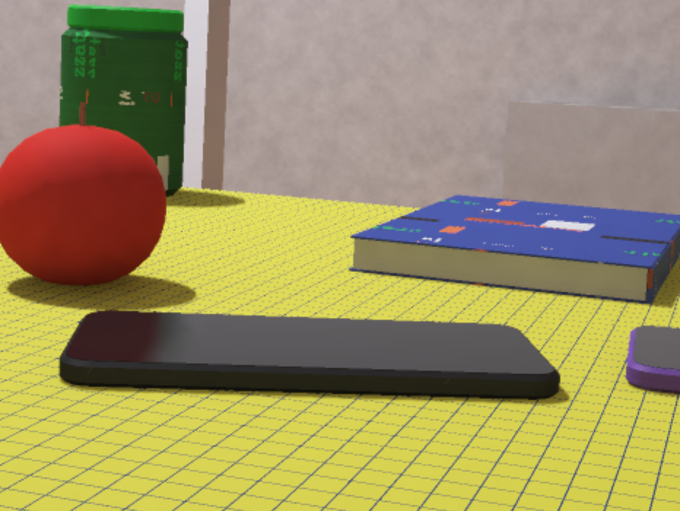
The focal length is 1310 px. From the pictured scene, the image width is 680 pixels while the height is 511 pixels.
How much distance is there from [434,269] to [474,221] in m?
0.093

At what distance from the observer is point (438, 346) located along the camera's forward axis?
0.446 meters

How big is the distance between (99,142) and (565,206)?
34.5 cm

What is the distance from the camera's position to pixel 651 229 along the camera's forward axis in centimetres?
70.4

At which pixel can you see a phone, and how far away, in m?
[305, 355], 0.425 m

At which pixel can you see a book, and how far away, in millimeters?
(528,247), 619 millimeters

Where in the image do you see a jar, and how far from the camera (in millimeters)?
[129,79], 831 millimeters

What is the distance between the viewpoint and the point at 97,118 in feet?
2.738

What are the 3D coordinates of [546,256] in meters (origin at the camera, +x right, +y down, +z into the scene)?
(0.094, 0.000, 0.597)

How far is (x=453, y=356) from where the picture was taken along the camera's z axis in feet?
1.420

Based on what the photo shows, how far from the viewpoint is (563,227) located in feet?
2.288

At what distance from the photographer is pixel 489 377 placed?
0.413 m

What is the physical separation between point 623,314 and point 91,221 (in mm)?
227

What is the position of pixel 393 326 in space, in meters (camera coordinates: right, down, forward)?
(0.019, 0.026, 0.474)

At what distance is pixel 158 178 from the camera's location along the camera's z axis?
55.3 cm

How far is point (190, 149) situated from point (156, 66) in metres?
1.359

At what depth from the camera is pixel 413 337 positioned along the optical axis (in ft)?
1.501
